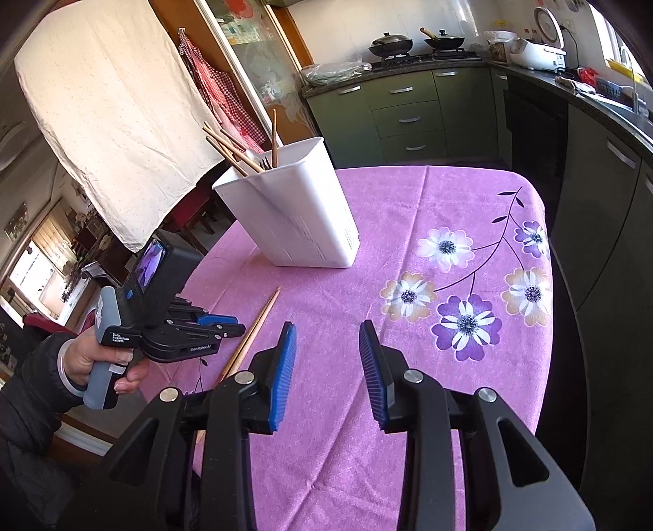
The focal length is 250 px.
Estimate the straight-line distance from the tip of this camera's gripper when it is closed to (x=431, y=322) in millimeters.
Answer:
151

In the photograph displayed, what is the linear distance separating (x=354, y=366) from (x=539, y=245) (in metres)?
0.267

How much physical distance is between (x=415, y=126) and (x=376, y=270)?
1581 mm

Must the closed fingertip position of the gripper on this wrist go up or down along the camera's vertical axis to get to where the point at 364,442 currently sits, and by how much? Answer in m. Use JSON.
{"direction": "down", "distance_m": 0.115}

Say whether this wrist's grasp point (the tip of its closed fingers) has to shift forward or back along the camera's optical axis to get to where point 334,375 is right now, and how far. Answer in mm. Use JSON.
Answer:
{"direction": "forward", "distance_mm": 108}

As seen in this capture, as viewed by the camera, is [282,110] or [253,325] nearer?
[253,325]

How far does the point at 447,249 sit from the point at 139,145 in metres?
1.179

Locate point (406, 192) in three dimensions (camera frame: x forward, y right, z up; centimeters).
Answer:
(38.6, 13.6, 12.7)

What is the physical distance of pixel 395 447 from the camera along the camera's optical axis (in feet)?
0.555

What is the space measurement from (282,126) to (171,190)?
2.344 feet

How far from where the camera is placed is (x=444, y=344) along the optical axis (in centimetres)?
21.3

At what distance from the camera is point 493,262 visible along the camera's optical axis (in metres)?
0.244

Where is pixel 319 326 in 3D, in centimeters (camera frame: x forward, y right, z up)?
(28.4, -0.6, -6.5)

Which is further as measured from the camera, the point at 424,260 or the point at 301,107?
the point at 301,107

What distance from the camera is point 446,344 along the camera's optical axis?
212 mm

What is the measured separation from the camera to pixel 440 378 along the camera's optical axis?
7.66 inches

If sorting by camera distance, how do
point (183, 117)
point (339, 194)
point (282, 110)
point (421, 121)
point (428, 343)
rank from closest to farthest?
point (428, 343), point (339, 194), point (183, 117), point (282, 110), point (421, 121)

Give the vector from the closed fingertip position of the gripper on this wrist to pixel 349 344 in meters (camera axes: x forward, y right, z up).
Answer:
(0.126, 0.026, -0.041)

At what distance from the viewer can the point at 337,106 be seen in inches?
56.98

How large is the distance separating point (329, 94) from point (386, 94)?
381 mm

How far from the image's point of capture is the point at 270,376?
0.274ft

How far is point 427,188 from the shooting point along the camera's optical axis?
37.4 cm

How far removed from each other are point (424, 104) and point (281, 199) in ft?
5.201

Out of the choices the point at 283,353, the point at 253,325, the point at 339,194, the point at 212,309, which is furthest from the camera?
the point at 212,309

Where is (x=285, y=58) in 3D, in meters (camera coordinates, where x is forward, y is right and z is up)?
(1.273, -0.269, 1.467)

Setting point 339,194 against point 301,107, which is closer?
point 339,194

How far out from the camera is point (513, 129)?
920 mm
